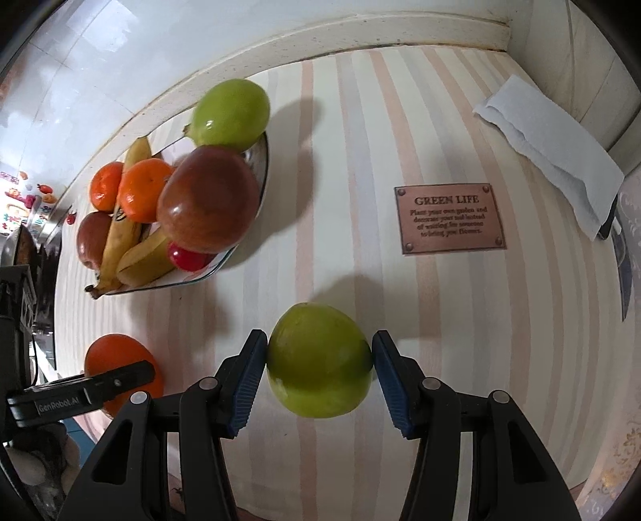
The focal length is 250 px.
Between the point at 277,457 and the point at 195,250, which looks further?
the point at 277,457

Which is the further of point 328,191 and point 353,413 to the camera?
point 328,191

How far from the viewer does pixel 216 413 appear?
6.6 centimetres

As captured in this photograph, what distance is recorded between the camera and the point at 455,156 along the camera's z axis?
15.0 centimetres

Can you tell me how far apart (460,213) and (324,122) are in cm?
13.4

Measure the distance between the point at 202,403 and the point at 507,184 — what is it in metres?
0.21

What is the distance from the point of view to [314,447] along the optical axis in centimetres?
14.1

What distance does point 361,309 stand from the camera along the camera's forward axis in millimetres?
151

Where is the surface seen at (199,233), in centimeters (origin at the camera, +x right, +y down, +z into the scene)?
(-6.2, -2.1, 11.6)

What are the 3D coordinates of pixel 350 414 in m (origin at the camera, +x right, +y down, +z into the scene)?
(0.019, 0.089, 0.140)

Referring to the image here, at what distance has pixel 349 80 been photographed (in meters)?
0.19

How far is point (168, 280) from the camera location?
0.18m

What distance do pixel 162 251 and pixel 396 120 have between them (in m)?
0.21

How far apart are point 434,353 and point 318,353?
0.08m

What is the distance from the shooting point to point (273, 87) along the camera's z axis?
21.6 centimetres

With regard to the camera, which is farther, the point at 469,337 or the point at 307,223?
the point at 307,223

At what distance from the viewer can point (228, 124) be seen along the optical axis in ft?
0.41

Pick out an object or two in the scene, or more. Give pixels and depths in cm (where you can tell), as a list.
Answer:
- white wall (120, 60)
- folded paper towel (553, 148)
- green apple (321, 361): 10.2 cm
